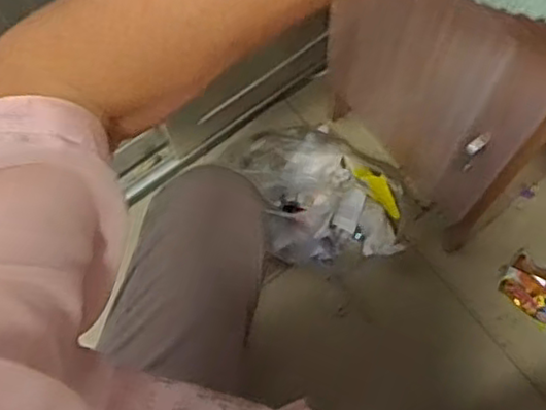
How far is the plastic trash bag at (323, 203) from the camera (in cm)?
99.9
